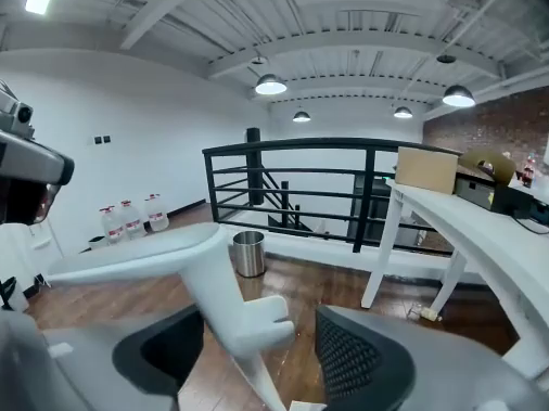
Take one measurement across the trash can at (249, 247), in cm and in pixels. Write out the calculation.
Actual size: about 36.2 cm
Edge pixels: (249, 231), (249, 277)
Apparent size = 277 - 231 = 46 px
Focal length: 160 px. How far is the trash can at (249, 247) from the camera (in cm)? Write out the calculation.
Depth = focal length * actual size / apparent size = 160 * 36.2 / 46 = 125.9 cm
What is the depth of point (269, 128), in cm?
583.2
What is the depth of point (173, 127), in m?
2.420
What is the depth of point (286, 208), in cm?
420.7
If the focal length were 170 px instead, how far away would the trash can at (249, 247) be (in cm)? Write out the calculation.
Depth = focal length * actual size / apparent size = 170 * 36.2 / 46 = 133.8 cm
